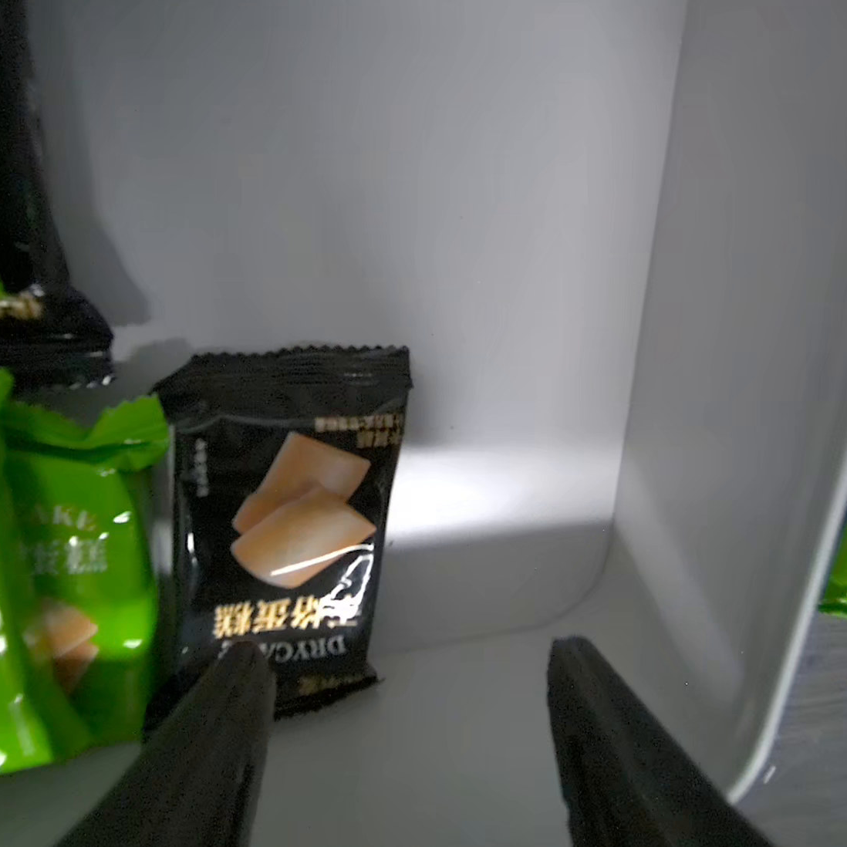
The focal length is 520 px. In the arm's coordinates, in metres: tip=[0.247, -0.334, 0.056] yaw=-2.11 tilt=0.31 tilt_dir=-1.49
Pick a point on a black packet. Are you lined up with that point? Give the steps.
Black packet: pixel (288, 526)
Spot straight below the gripper: (370, 604)
Error right in the picture ≈ -0.017 m
Error up in the picture ≈ 0.020 m
Picture right, in the arm's axes = (cos(yaw), sin(yaw)) = (cos(-2.11), sin(-2.11)) = (-0.513, -0.858)
Picture up, in the arm's axes = (-sin(yaw), cos(yaw)) = (0.858, -0.513)
Move = error right × picture right + error up × picture up = -0.017 × (-0.513, -0.858) + 0.020 × (0.858, -0.513) = (0.026, 0.004) m
Goal = tip + move = (0.247, -0.334) + (0.026, 0.004) = (0.273, -0.330) m
Distance to move = √(0.026² + 0.004²) = 0.026 m
Lined up (within 0.02 m)? 0.026 ≥ 0.02, so no
